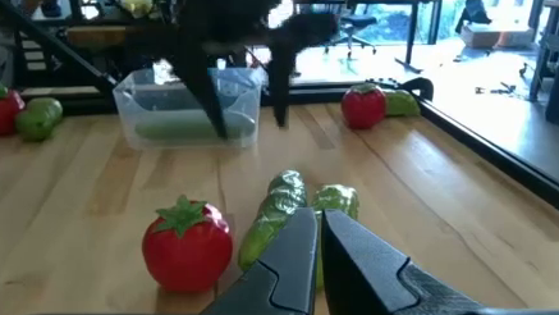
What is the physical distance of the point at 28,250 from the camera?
14.76 inches

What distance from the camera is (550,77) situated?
330.2 cm

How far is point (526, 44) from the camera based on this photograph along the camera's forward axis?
13.326 ft

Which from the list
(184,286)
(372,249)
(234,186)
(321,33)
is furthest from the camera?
(234,186)

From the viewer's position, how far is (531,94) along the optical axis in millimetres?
3316

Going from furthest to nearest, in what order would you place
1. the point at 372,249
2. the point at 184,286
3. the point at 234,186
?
the point at 234,186
the point at 184,286
the point at 372,249

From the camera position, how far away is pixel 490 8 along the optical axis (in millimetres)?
4006

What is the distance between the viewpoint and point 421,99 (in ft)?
2.497

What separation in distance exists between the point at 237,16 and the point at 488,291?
0.300 meters

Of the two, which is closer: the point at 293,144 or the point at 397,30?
the point at 293,144

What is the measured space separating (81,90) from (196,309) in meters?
0.619

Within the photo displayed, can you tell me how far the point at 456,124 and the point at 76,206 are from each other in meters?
0.526

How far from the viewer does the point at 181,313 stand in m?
0.307

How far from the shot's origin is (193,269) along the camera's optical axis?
0.304 meters

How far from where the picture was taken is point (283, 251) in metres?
0.080

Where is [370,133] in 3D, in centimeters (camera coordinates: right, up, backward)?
(13.8, 3.6, -63.7)

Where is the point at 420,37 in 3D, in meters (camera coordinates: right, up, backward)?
(1.398, 1.185, -4.147)

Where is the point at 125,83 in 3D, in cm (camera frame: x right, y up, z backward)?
(-21.1, 10.1, -58.2)

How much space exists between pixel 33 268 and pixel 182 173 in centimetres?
19.8

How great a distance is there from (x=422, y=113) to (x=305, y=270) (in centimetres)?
69.3

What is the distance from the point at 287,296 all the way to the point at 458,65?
169.22 inches

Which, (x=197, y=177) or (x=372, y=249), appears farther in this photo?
(x=197, y=177)

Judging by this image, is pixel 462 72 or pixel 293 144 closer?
pixel 293 144
